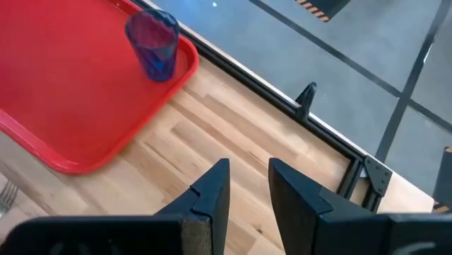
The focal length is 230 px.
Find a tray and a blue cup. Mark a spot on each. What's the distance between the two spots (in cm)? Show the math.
Tray: at (80, 98), depth ~ 43.8 cm
Blue cup: at (152, 28), depth ~ 42.5 cm
Offset in the image plane ~ 19.3 cm
Depth offset = 43.8 - 42.5 = 1.3 cm
Total distance = sqrt(offset in the image plane**2 + depth offset**2) = sqrt(19.3**2 + 1.3**2) = 19.3 cm
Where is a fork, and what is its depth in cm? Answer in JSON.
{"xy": [8, 194], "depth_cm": 35.9}
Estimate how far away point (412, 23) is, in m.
2.122
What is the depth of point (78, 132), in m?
0.413
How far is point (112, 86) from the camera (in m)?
0.458
